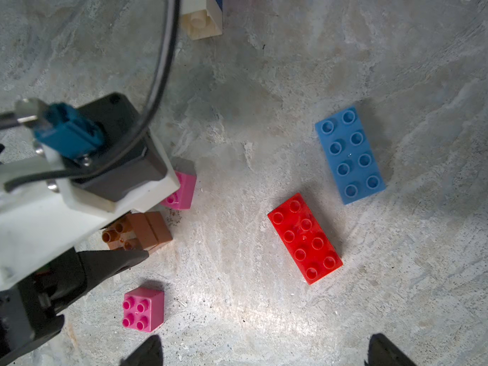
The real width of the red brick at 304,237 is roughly 3.1 centimeters.
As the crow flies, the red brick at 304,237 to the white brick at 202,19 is 18.6 centimeters.
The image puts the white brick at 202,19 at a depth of 19.7 centimeters.
